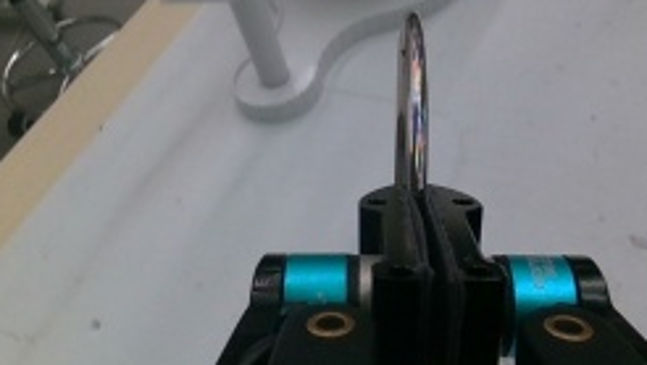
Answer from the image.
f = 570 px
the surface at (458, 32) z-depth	0.389 meters
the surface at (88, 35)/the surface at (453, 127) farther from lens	the surface at (88, 35)
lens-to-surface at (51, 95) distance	1.408 meters
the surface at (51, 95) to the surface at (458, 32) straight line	1.262 meters
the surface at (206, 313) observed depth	0.299 meters
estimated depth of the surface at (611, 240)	0.277 meters
